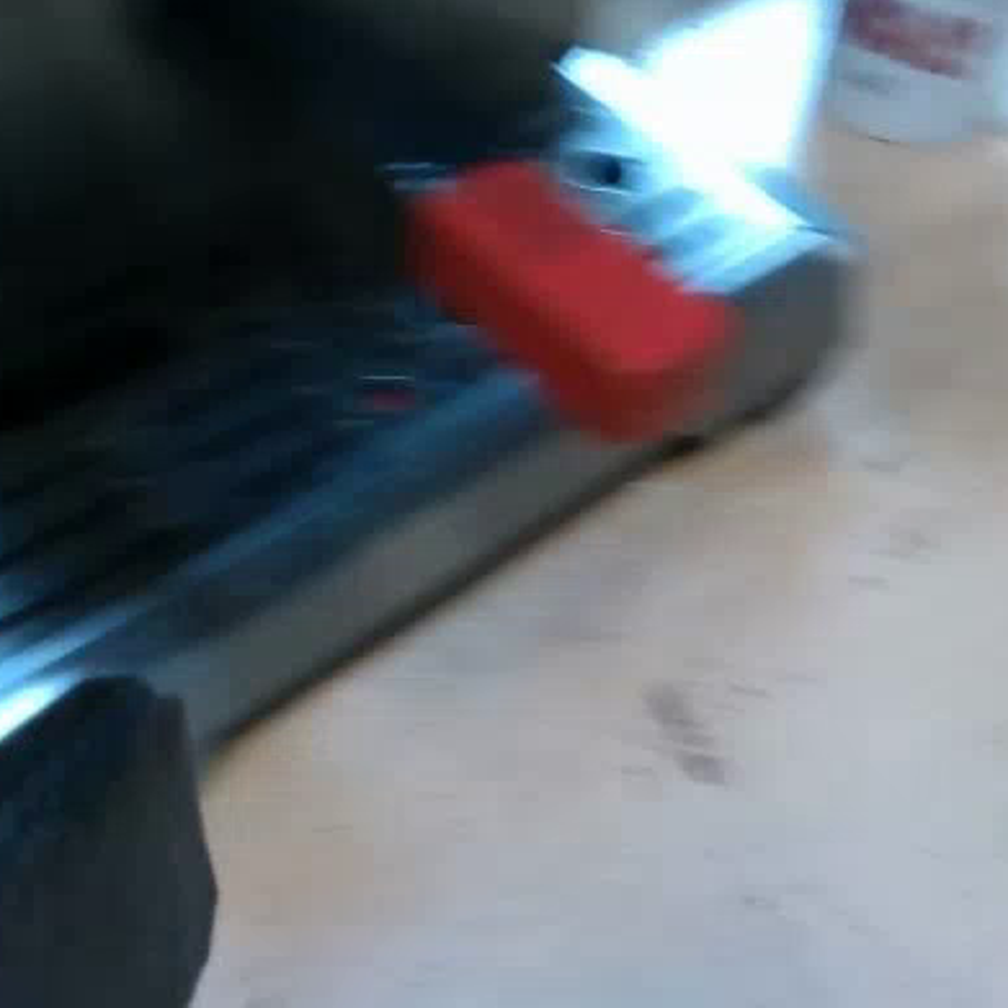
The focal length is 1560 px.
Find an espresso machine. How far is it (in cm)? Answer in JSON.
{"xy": [354, 519], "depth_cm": 36.6}
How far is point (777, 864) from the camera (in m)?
0.377
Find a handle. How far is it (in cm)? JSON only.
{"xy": [568, 302], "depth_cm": 21.8}
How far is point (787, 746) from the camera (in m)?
0.401
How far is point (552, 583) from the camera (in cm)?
42.6
